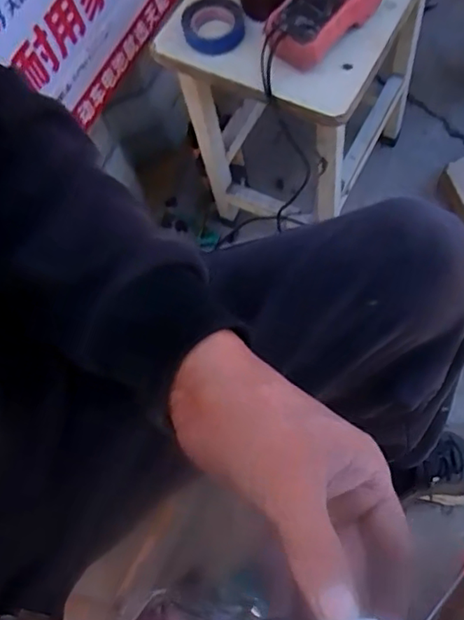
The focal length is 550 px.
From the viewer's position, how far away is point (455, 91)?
1073 millimetres

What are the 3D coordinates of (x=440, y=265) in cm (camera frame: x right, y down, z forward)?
(13.0, -2.7, 32.7)

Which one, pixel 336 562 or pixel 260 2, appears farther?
pixel 260 2

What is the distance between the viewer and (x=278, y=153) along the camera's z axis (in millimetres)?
1002

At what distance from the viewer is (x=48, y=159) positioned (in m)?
0.334

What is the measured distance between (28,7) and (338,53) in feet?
1.076

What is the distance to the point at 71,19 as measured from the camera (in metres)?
0.707

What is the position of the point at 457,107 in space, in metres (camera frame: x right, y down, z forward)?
(0.454, -0.398, 1.069)

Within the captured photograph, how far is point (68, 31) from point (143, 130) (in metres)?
0.228

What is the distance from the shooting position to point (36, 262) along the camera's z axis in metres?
0.300

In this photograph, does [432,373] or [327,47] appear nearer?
[432,373]

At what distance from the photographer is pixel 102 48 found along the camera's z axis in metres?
0.756

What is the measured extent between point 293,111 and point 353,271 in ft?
1.060

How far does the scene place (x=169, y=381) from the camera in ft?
0.905

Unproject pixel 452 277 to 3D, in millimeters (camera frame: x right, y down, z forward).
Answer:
(139, -19, 330)

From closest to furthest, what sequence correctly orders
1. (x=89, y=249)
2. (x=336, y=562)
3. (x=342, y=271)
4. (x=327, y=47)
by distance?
(x=336, y=562) → (x=89, y=249) → (x=342, y=271) → (x=327, y=47)

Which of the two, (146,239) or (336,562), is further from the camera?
(146,239)

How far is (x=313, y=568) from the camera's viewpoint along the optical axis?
0.222 meters

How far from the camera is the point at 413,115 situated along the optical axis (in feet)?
3.245

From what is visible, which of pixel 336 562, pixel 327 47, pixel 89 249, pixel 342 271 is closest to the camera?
pixel 336 562

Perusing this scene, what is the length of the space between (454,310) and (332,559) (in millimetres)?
187

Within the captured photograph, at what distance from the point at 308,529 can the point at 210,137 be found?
0.636 m

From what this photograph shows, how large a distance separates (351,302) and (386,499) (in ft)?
0.443
